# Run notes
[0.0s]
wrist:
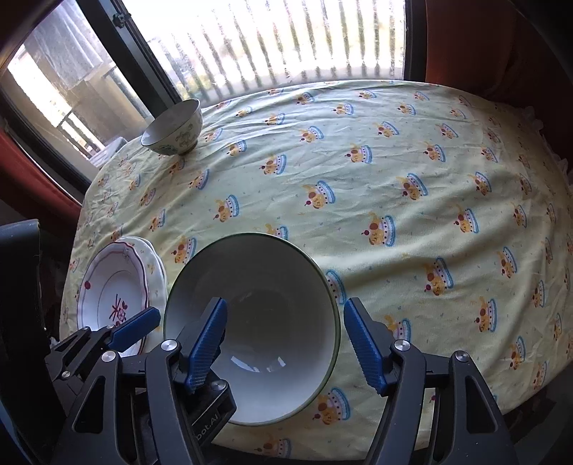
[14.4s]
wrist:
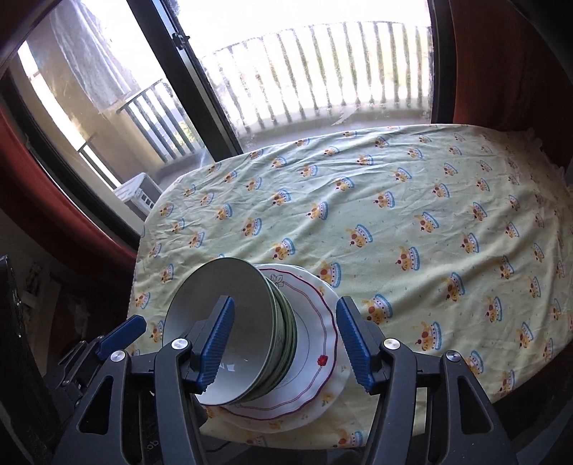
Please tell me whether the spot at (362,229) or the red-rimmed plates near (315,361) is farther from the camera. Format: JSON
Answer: {"answer": "spot at (362,229)"}
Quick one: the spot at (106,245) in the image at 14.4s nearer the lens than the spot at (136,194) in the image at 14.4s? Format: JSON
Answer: {"answer": true}
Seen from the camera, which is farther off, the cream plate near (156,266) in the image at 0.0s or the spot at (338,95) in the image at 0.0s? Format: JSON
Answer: {"answer": "spot at (338,95) in the image at 0.0s"}
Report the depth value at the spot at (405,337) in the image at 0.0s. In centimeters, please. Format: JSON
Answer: {"answer_cm": 17.1}
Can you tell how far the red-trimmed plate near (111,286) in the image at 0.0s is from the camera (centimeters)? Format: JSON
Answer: {"answer_cm": 23.9}
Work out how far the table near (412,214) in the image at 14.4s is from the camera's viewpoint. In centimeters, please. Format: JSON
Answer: {"answer_cm": 30.9}
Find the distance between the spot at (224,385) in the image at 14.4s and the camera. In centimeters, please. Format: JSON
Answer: {"answer_cm": 13.8}
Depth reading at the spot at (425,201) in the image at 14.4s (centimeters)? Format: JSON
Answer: {"answer_cm": 31.5}
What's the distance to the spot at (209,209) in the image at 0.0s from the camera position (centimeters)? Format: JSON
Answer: {"answer_cm": 28.2}
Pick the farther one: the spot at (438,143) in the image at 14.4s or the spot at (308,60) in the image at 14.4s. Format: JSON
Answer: {"answer": "spot at (308,60) in the image at 14.4s"}
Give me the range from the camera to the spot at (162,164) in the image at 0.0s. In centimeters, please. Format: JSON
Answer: {"answer_cm": 35.8}
